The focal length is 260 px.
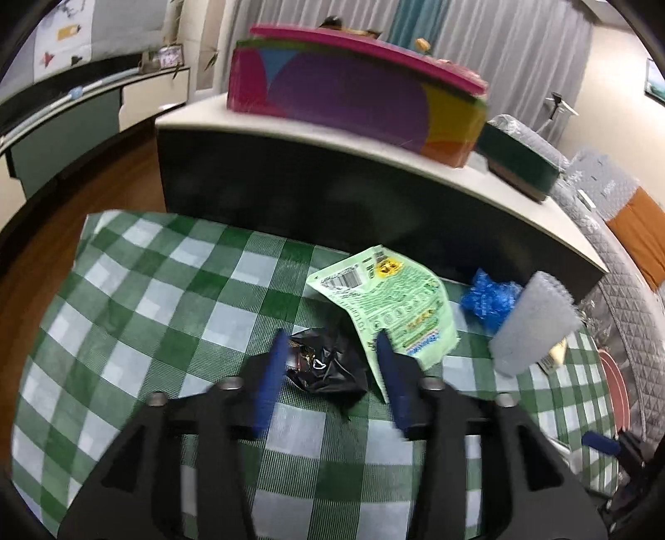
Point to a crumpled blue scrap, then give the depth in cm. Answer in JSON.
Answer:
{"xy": [488, 299], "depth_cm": 20.8}

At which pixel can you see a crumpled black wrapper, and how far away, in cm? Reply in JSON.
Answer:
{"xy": [326, 368], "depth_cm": 13.9}

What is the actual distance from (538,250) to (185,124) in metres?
0.362

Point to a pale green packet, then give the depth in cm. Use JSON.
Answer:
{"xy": [389, 301], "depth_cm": 17.5}

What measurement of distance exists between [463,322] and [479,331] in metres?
0.020

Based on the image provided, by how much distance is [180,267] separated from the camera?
184 mm

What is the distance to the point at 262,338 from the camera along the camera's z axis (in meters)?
0.165

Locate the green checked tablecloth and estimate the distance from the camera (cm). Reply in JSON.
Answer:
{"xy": [166, 299], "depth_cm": 16.2}

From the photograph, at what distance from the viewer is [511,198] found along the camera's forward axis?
212mm

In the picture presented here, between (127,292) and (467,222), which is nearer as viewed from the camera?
(127,292)

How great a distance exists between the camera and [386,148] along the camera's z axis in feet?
0.624

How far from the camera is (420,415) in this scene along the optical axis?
0.214 feet

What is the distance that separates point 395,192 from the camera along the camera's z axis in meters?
0.195

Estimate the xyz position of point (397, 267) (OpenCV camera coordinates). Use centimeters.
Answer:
(5.4, -0.3, 20.7)

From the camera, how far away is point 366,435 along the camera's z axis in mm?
135

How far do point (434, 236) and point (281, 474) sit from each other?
0.219 metres

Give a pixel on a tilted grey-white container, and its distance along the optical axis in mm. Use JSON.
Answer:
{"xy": [534, 324], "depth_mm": 154}

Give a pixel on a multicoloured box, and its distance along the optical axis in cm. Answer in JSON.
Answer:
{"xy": [353, 92], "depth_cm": 17.1}

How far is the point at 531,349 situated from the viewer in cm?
15.9

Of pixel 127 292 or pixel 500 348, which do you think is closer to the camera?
pixel 127 292

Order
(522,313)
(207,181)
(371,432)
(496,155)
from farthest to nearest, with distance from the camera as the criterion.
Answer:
(496,155) → (207,181) → (522,313) → (371,432)

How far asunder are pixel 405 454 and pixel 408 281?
13.0 cm

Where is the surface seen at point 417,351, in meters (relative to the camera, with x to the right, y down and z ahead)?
(0.062, 0.058, 0.172)
